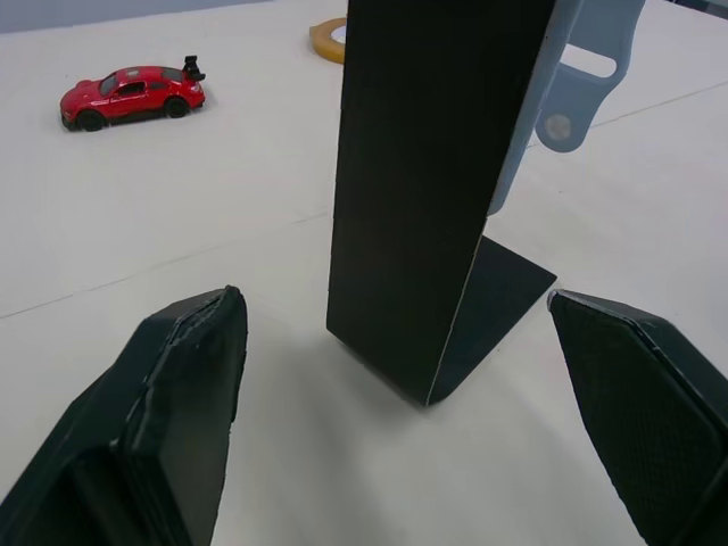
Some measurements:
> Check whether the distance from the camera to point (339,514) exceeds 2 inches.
Yes
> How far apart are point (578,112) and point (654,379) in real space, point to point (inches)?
5.0 inches
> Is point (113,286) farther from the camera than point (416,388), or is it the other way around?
Point (113,286)
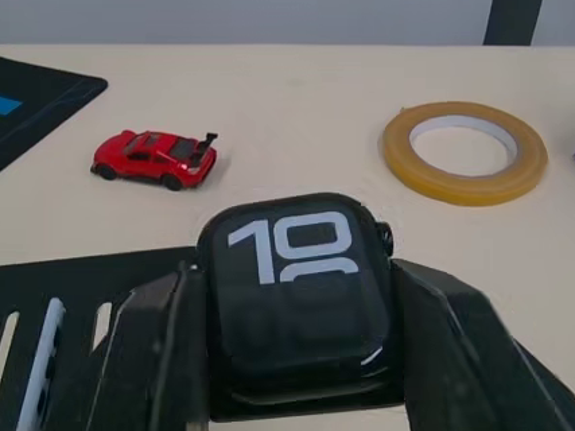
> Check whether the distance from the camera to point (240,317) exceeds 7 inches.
No
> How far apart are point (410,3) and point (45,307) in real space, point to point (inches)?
25.2 inches
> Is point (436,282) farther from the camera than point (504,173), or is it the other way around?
Point (504,173)
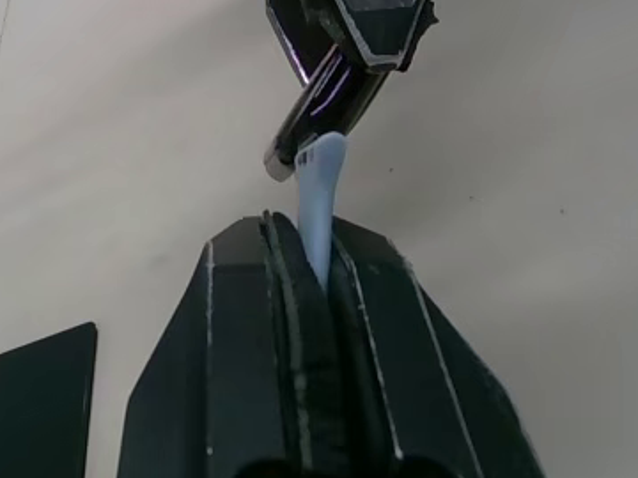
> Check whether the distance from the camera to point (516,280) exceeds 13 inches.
No
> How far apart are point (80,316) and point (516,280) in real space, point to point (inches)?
5.6 inches
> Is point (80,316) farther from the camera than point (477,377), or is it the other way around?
Point (80,316)
